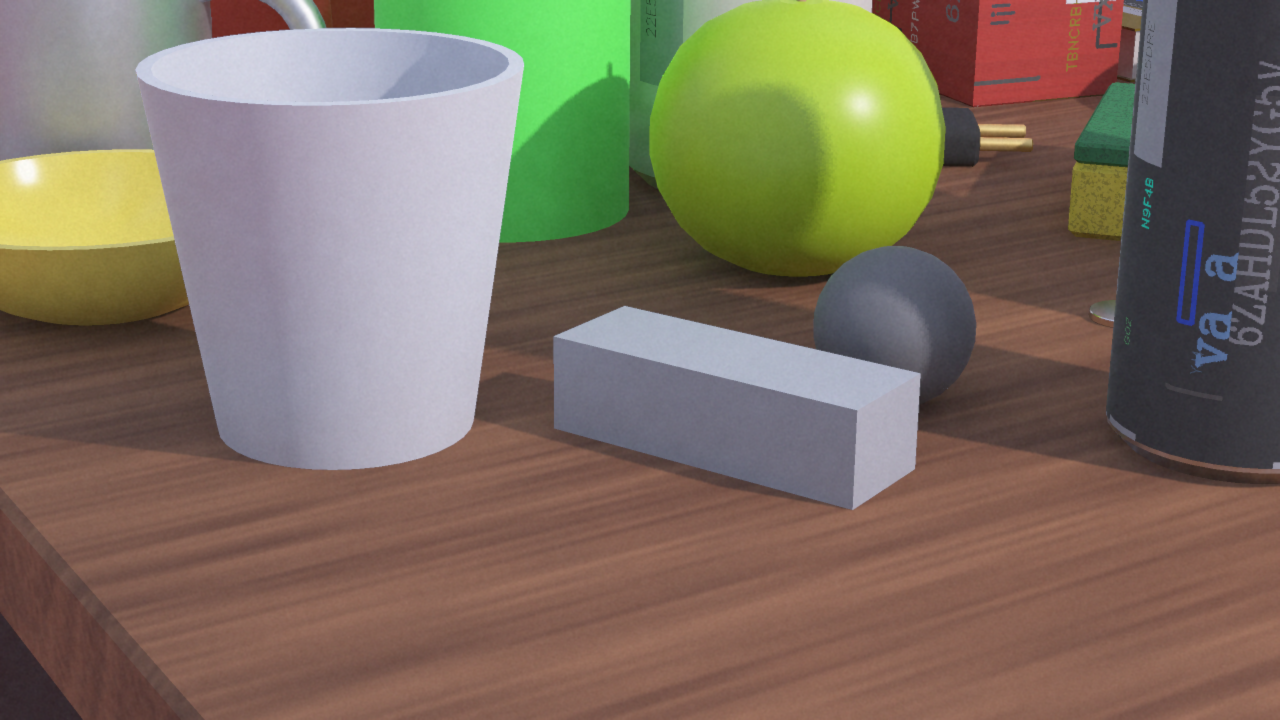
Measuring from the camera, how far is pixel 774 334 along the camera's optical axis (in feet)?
1.65

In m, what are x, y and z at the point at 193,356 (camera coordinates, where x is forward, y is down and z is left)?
(0.485, -0.001, 0.105)

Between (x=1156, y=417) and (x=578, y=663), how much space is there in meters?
0.14

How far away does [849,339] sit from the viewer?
17.33 inches

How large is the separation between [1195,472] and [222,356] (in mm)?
198

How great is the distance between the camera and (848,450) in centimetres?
40.1

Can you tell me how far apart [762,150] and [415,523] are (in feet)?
0.52

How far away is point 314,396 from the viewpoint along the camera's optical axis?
1.354 ft

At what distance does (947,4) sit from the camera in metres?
0.75

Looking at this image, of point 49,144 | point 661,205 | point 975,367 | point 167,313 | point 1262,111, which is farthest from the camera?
point 661,205

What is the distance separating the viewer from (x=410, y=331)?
1.350ft

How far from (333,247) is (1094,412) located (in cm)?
17.2

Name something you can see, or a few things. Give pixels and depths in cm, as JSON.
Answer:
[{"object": "bowl", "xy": [87, 216], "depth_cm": 55.3}, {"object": "block", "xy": [738, 404], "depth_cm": 41.3}]

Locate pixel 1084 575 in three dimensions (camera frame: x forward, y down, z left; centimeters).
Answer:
(37.7, 3.9, -8.1)

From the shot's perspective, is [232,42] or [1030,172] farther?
[1030,172]

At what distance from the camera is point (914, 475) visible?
1.380ft

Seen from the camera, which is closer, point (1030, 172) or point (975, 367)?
point (975, 367)

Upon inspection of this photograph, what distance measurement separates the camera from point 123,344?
492 mm
